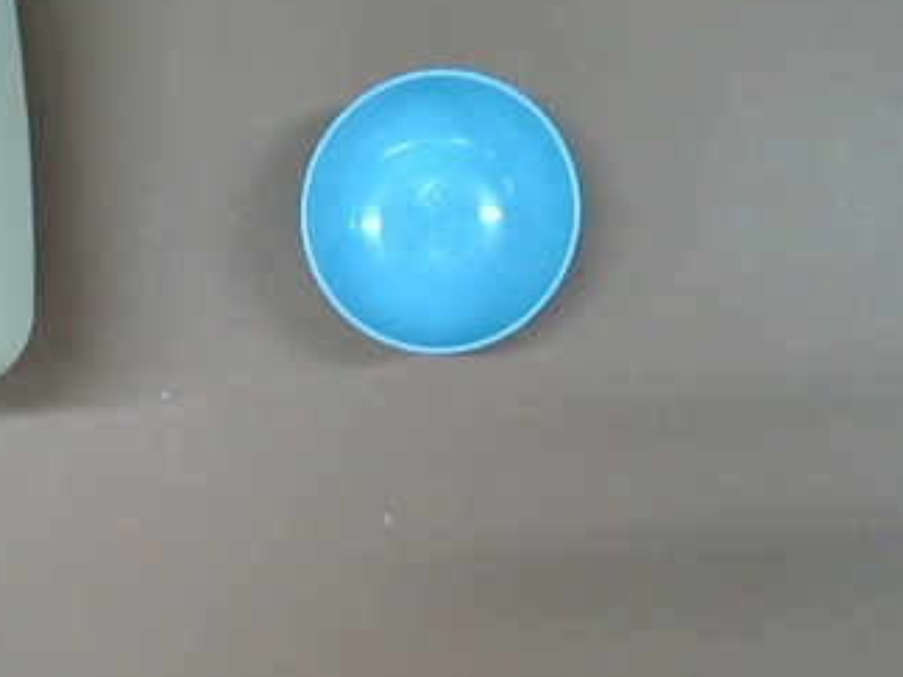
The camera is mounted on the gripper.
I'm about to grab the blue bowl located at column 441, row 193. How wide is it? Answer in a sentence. From the image, the width of the blue bowl located at column 441, row 193 is estimated at 138mm.
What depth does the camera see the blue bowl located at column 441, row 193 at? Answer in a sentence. The blue bowl located at column 441, row 193 appears at a camera distance of 561mm.
